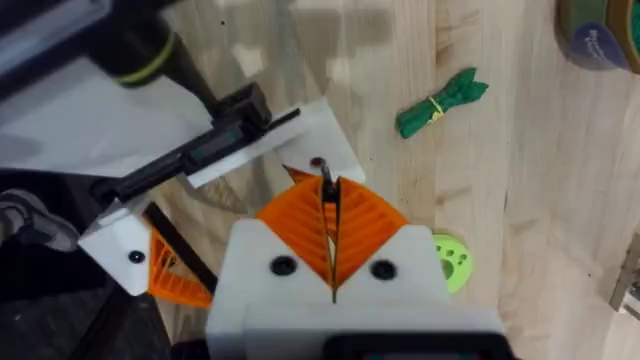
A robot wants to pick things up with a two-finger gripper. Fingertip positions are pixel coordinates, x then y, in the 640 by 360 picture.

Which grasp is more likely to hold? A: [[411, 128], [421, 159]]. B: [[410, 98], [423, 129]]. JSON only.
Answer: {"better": "B", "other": "finger_hits_object"}

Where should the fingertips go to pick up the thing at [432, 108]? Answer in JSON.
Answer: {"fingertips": [[428, 86], [441, 119]]}

